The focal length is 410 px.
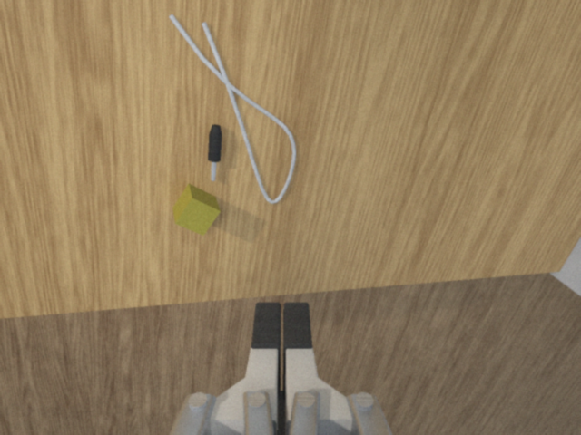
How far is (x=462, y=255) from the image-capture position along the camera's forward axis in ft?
1.609

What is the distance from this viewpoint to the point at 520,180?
1.495 ft

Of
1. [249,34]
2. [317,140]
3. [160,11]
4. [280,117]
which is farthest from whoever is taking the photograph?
[317,140]

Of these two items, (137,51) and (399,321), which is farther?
(399,321)

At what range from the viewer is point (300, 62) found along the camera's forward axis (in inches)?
12.23

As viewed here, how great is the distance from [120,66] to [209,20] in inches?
2.68

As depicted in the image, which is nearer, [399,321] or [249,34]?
[249,34]

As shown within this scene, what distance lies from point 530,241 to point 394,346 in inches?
47.13

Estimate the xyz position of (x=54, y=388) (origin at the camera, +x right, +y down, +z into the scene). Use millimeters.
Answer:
(-684, 497, 1179)

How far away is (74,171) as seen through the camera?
0.984ft

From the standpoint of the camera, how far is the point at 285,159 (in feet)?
1.147

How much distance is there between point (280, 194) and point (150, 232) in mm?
117

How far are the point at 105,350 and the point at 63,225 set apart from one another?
0.993 metres

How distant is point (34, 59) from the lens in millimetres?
257

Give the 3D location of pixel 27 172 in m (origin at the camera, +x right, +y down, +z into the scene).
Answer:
(-0.188, -0.032, 0.290)

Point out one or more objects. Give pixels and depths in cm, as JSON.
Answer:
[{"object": "block", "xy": [195, 209], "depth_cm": 31.8}, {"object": "plug", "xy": [214, 149], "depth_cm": 31.4}]

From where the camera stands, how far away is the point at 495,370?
6.498 feet

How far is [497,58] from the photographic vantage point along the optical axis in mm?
364
